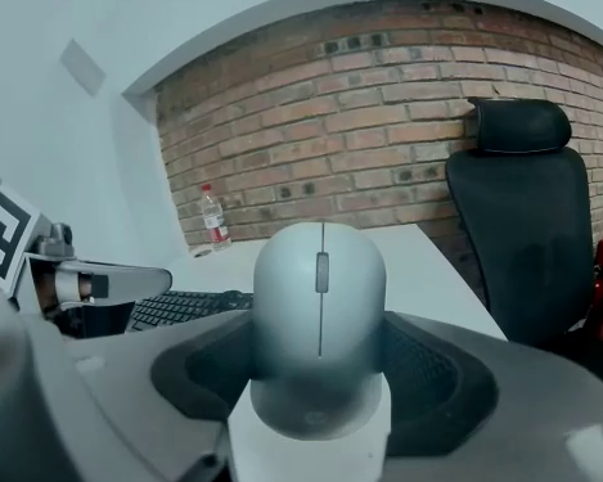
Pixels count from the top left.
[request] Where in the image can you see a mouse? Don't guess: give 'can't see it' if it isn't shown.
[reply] (319,311)
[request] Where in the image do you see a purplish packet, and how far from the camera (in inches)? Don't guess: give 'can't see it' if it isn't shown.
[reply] can't see it
